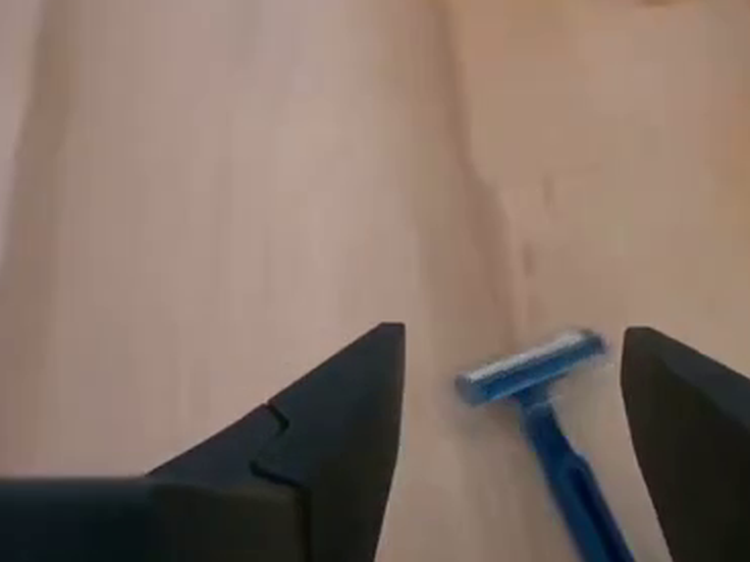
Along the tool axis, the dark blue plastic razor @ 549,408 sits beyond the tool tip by 5.0 cm.
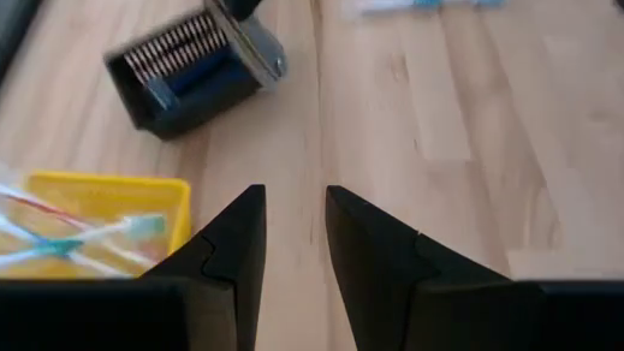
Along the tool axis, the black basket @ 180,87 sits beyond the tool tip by 31.8 cm.
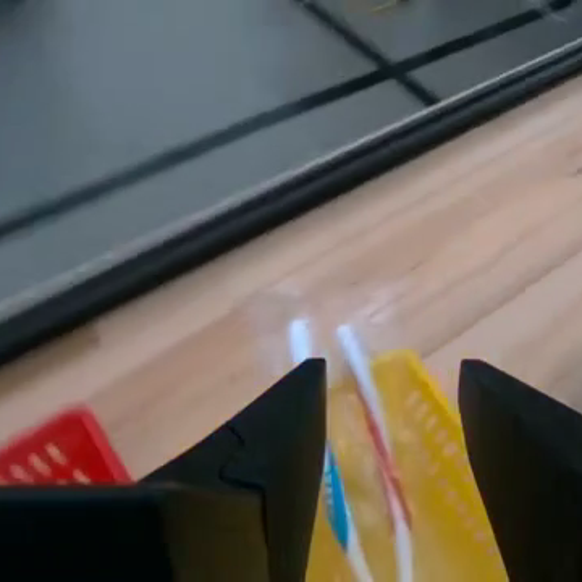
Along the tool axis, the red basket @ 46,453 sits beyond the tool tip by 8.0 cm.
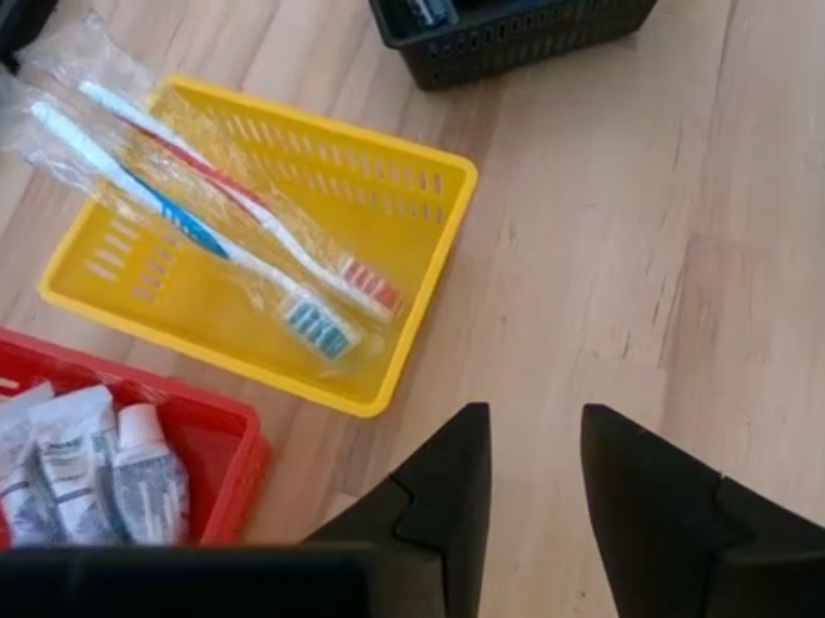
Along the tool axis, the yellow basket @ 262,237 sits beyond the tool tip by 16.3 cm.
